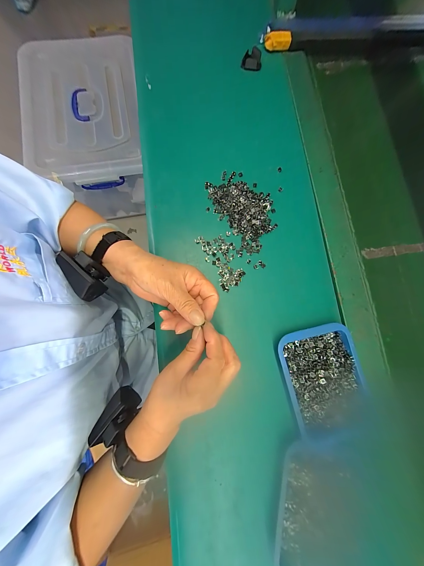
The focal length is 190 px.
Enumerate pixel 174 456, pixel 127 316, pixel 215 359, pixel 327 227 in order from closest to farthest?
pixel 215 359 → pixel 174 456 → pixel 327 227 → pixel 127 316

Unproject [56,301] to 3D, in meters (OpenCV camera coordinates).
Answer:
(-0.169, 0.020, 0.211)

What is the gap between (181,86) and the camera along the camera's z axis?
0.667 m

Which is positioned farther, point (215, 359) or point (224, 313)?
point (224, 313)

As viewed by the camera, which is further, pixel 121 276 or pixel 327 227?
pixel 327 227

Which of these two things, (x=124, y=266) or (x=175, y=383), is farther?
(x=124, y=266)

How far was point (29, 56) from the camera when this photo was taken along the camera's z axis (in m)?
0.751

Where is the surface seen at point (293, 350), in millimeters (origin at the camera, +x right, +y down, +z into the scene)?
(123, 102, 295)

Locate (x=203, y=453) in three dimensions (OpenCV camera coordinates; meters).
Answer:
(-0.013, 0.243, 0.277)

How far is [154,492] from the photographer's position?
2.801 feet

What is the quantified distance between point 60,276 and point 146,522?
1.089 metres

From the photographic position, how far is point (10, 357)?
0.157 m

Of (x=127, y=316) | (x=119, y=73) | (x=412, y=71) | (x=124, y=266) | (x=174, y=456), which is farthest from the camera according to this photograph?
(x=119, y=73)

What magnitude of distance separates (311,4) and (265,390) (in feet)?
3.061

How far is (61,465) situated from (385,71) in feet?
3.029

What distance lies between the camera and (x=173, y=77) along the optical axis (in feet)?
2.081

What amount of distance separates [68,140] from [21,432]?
97.5 cm

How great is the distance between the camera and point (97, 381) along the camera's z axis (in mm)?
250

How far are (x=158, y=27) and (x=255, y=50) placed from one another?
34.4 centimetres

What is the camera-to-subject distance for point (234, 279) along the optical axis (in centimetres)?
31.7

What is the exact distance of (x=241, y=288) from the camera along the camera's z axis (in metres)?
0.319

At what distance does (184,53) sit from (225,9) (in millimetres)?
147

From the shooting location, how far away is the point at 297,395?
11.21 inches
